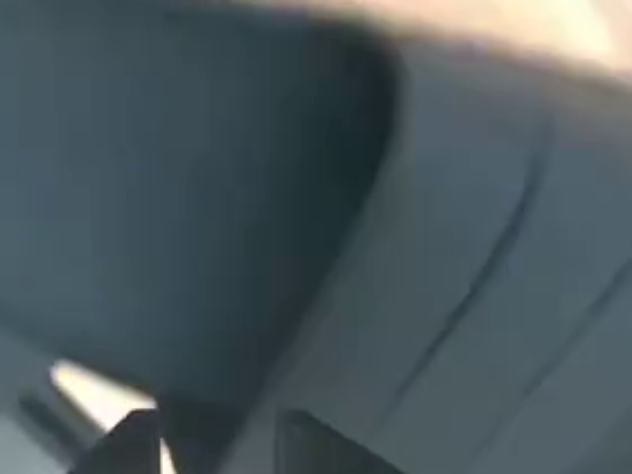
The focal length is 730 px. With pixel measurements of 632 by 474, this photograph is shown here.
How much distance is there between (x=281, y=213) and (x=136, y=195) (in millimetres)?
28

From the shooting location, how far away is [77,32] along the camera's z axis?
12.8cm

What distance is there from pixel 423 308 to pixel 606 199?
3.2 centimetres

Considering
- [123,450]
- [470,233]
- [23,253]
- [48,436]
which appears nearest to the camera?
[123,450]

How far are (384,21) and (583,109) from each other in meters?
0.05

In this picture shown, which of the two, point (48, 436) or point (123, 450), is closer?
point (123, 450)

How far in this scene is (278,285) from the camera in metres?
0.14

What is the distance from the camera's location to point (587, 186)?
0.408 ft

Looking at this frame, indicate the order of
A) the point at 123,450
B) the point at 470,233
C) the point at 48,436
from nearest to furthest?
the point at 123,450
the point at 470,233
the point at 48,436

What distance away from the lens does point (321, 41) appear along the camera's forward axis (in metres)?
0.13

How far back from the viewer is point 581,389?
141 mm

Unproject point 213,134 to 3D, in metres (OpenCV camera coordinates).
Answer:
(-0.019, -0.019, 0.135)

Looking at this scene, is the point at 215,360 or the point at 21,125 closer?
the point at 21,125

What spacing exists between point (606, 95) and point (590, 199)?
1.17 inches

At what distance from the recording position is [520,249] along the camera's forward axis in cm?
12.5

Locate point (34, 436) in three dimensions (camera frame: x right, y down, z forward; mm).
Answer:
(-78, 56, 192)

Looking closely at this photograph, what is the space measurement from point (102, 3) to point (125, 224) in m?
0.04

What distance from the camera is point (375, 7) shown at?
0.506 ft

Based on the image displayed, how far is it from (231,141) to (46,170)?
36 mm

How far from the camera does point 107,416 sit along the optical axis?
195 mm

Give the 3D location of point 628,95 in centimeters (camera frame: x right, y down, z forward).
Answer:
(5.6, -2.5, 15.3)

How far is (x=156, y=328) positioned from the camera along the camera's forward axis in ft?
0.50
